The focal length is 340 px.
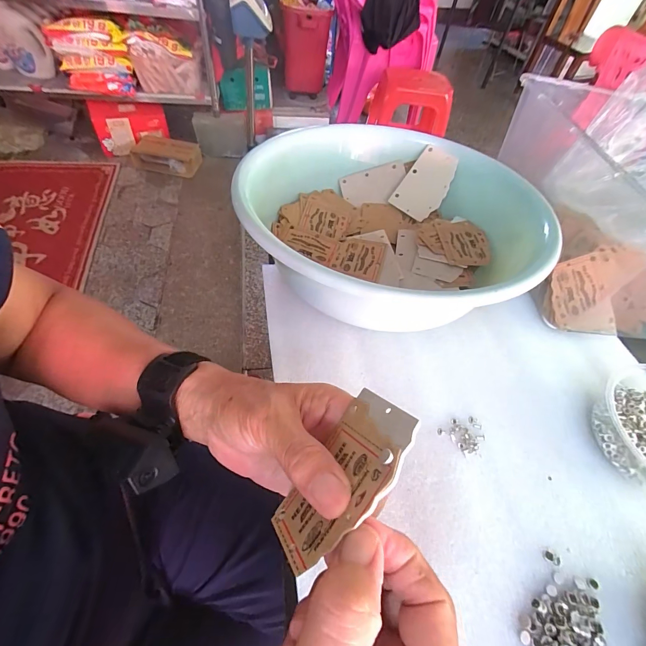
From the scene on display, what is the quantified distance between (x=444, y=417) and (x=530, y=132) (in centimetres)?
39.7

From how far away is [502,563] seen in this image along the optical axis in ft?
0.765

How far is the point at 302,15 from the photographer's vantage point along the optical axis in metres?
1.665

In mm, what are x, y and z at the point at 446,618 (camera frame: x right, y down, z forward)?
(48, 114, 130)

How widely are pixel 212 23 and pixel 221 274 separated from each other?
1145mm

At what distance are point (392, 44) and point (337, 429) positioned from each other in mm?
2033

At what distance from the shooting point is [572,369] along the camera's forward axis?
336mm

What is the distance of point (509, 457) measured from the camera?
277 mm

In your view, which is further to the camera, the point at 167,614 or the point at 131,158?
the point at 131,158

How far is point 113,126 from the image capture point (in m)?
1.707

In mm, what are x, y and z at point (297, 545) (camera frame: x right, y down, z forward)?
(-12, 102, 155)

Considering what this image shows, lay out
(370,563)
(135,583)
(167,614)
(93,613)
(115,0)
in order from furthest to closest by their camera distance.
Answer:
(115,0), (167,614), (135,583), (93,613), (370,563)

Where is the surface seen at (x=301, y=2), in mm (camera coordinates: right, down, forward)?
(-106, -1610, 1689)

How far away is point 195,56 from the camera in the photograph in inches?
62.67

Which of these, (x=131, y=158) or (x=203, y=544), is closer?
(x=203, y=544)

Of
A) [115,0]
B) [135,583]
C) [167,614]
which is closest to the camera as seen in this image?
[135,583]

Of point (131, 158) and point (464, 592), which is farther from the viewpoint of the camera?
point (131, 158)

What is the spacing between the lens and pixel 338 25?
1801mm

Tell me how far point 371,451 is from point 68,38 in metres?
2.090

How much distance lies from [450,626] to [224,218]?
1.689 m

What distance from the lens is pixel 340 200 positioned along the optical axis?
0.439 metres

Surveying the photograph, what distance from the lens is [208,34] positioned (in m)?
1.546

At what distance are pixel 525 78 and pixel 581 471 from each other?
42.7 cm
